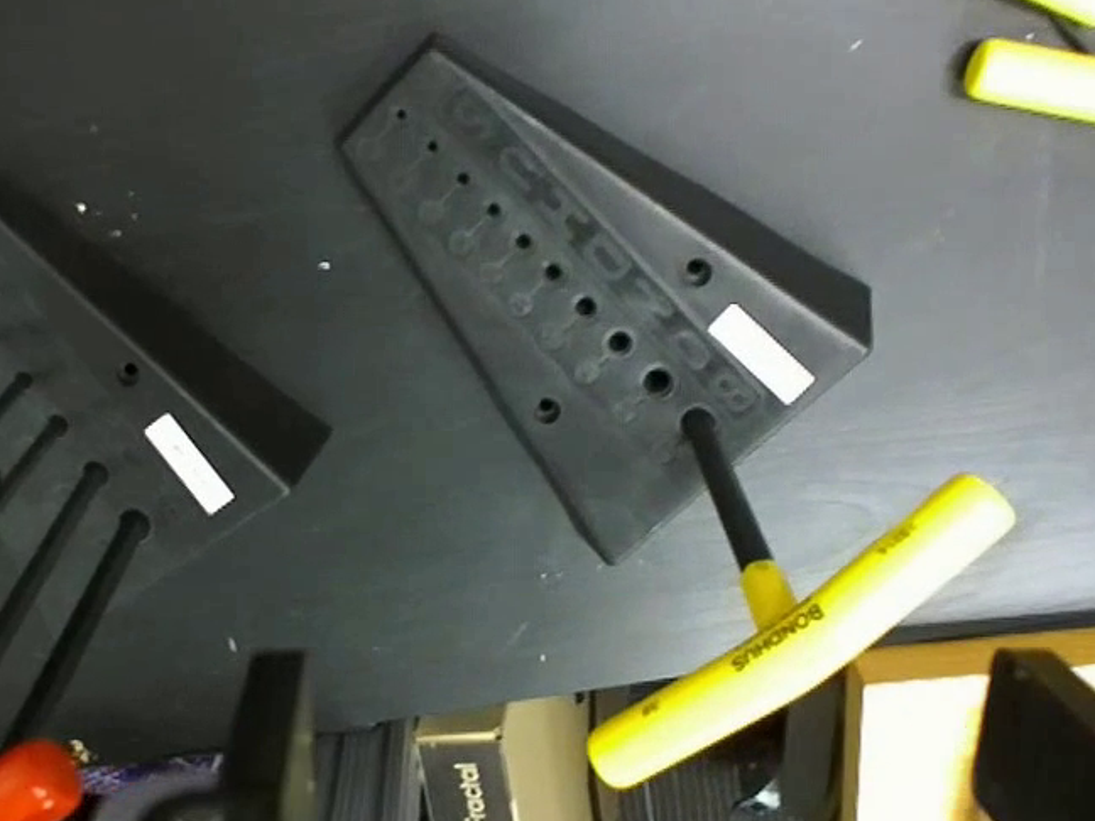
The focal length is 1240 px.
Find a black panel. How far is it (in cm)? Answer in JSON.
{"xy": [577, 358], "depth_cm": 47.4}
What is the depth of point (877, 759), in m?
0.594
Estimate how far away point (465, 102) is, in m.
0.446
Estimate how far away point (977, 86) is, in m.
0.442
